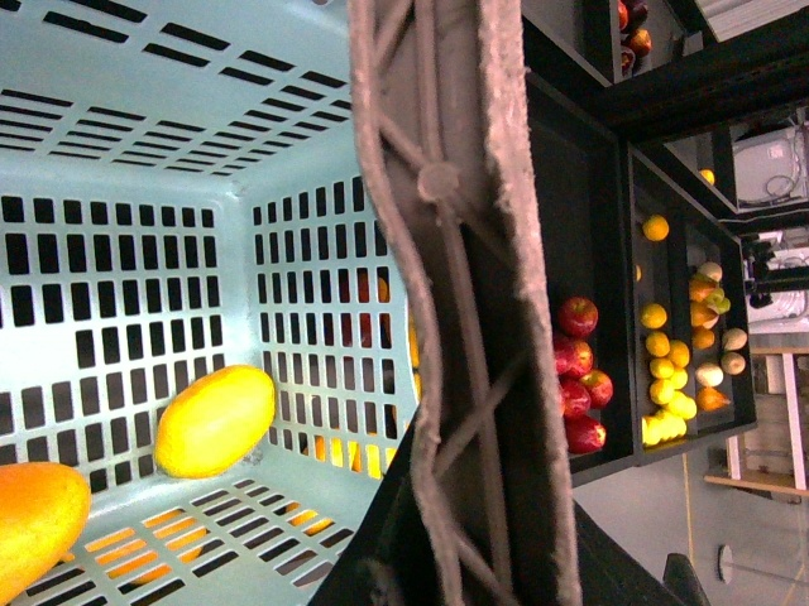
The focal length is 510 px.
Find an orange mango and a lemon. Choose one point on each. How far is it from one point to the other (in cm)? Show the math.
Orange mango: at (38, 524), depth ≈ 22.9 cm
Lemon: at (214, 419), depth ≈ 30.6 cm
Gap in the image plane ≈ 6.0 cm
Depth gap = 30.6 − 22.9 = 7.7 cm
Total distance = √(gap in the image plane² + depth gap²) = √(6.0² + 7.7²) = 9.8 cm
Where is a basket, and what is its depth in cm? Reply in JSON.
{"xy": [113, 152], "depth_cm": 26.6}
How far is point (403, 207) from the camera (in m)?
0.077
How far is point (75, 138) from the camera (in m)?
0.243
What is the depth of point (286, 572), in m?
0.258
